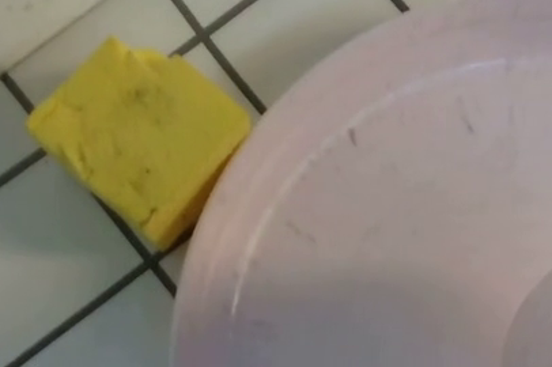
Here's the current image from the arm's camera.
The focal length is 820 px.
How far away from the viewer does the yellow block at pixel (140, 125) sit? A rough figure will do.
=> I'd say 20 cm.
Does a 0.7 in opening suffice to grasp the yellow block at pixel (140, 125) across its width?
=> No
